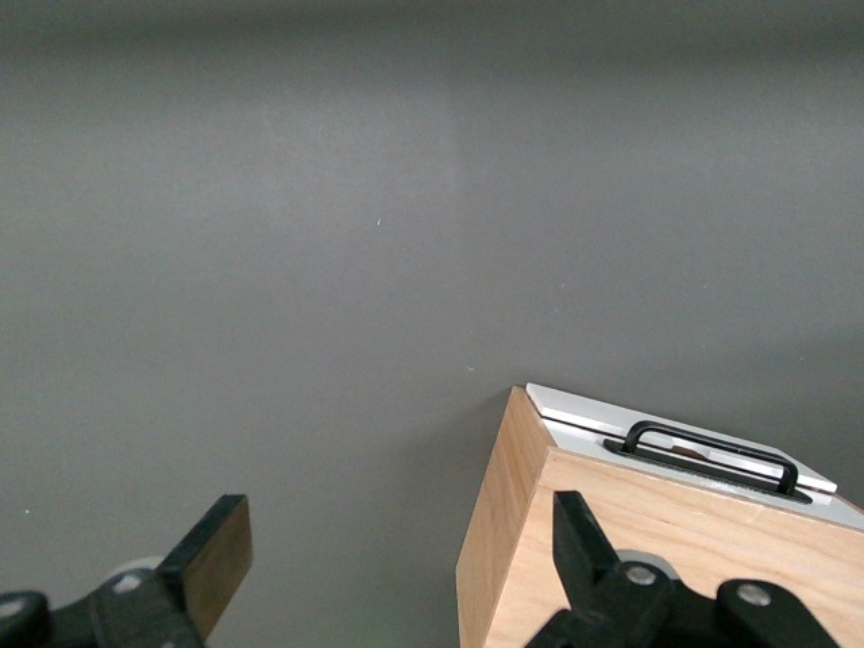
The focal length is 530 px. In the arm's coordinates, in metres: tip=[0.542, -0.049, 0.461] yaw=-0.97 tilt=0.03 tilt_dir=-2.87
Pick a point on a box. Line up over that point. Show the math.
Box: pixel (636, 540)
Going straight down, the gripper lands at: (432, 335)
Gap right in the picture ≈ 0.174 m
Gap up in the picture ≈ -0.151 m
Picture right, in the arm's axes = (cos(yaw), sin(yaw)) = (cos(-0.97), sin(-0.97)) = (0.565, -0.825)
Picture up, in the arm's axes = (-sin(yaw), cos(yaw)) = (0.825, 0.565)
Move = gap right * picture right + gap up * picture up = 0.174 * (0.565, -0.825) + (-0.151) * (0.825, 0.565) = (-0.026, -0.229) m
Target = tip + move = (0.542, -0.049) + (-0.026, -0.229) = (0.516, -0.278) m
Length of the move = sqrt((-0.026)^2 + (-0.229)^2) = 0.230 m
Lined up to begin with (within 0.02 m)? 0.230 >= 0.02, so no
